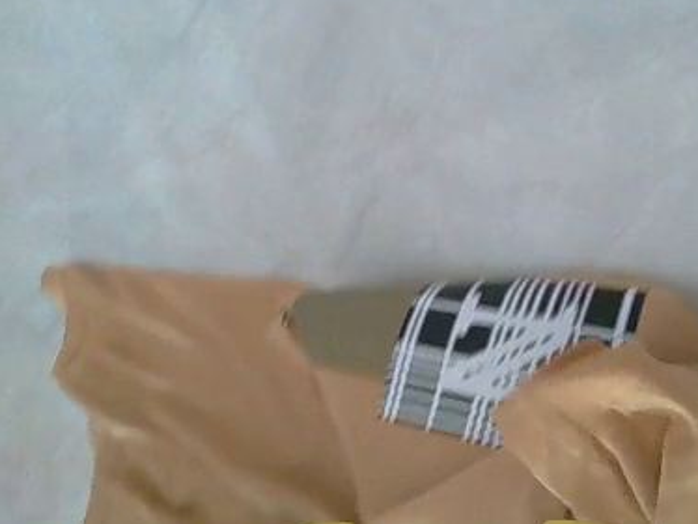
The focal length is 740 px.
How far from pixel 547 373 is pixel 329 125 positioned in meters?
0.14

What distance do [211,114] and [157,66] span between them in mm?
46

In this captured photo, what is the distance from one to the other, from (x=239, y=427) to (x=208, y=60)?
177 millimetres

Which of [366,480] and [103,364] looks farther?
[103,364]

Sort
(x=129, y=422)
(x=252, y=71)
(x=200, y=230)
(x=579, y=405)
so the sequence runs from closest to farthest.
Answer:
(x=579, y=405) < (x=252, y=71) < (x=200, y=230) < (x=129, y=422)

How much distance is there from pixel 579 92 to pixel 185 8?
0.20m

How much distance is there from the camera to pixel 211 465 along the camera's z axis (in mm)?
393

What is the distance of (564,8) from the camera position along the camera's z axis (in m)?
0.23

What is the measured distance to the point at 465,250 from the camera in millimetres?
265

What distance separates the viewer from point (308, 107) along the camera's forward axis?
0.31m

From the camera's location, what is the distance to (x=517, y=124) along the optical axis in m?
0.24

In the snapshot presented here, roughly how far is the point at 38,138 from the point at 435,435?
1.128 ft

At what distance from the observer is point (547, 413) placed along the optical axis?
0.20 m

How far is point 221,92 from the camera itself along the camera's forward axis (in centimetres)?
34.4

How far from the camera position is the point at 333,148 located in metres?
0.30

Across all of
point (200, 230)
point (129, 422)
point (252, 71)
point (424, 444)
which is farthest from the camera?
point (129, 422)

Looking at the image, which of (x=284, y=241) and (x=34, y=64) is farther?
(x=34, y=64)

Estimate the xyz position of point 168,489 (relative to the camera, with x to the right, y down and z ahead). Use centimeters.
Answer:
(-9.8, 12.5, 41.2)

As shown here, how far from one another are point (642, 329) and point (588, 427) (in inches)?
1.52

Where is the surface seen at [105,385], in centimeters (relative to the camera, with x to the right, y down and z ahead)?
(-13.8, 7.1, 43.4)

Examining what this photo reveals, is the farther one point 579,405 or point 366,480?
point 366,480

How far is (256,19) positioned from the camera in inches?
12.65

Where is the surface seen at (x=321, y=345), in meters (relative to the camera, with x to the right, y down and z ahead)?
(-0.009, 0.030, 0.261)
